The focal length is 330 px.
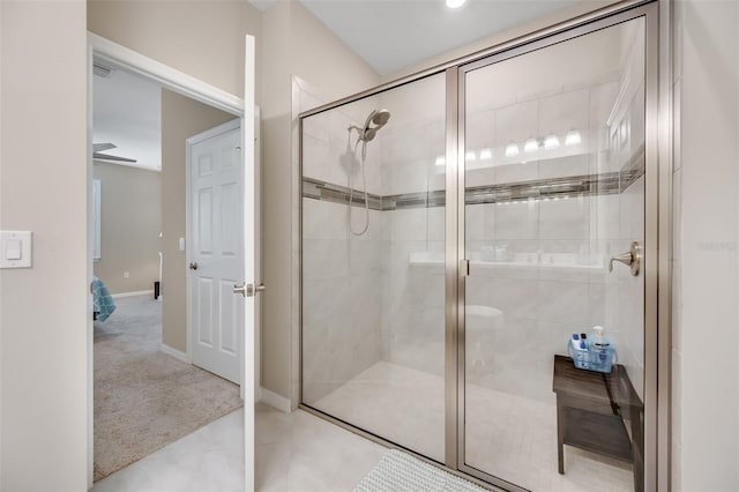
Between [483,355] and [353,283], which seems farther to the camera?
[353,283]

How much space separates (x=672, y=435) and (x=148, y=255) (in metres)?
7.80

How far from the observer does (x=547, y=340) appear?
1.75 meters

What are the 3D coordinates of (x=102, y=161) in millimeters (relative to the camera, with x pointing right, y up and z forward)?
(-4878, 1549, 5945)

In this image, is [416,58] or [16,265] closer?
[16,265]

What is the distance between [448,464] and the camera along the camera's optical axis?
1588mm

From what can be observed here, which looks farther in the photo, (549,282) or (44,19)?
(549,282)

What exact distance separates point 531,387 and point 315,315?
135cm

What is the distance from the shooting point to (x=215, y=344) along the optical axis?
2.68 m

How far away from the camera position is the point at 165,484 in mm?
1485

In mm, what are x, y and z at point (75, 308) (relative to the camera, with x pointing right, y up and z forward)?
(-1064, -228, 1180)

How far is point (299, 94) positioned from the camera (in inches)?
86.0

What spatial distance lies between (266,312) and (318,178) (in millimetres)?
998

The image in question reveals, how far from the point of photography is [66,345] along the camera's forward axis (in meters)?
1.17

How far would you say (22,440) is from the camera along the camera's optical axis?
1077 mm

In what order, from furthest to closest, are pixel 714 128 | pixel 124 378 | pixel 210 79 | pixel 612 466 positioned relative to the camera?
pixel 124 378
pixel 210 79
pixel 612 466
pixel 714 128

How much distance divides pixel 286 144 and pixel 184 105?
1492 mm

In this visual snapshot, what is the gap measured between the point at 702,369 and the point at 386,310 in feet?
5.21

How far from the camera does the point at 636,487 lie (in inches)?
49.1

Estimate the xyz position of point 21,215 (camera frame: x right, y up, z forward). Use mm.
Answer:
(-1147, 101, 1073)

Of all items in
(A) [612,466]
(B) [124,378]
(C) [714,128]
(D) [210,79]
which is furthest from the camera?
(B) [124,378]

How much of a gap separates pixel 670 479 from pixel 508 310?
85 centimetres

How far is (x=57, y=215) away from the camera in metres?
1.14
